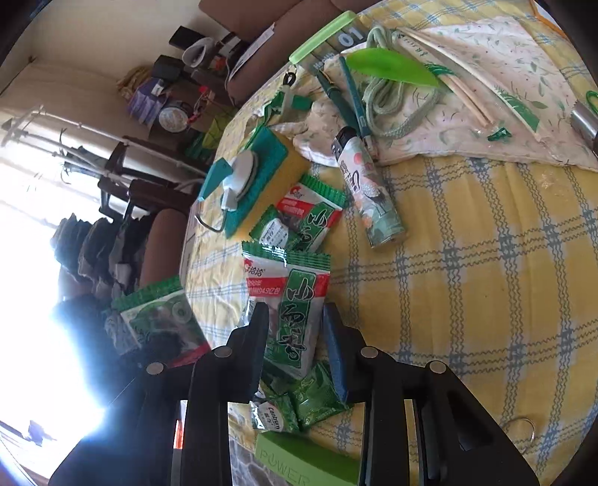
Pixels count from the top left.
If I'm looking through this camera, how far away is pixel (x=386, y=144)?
120 mm

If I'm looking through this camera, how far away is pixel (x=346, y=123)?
153 mm

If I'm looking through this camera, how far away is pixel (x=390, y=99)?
122 mm

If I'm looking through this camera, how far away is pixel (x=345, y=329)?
95 mm

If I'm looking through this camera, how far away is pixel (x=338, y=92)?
164 mm

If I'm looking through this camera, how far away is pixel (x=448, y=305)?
82 mm

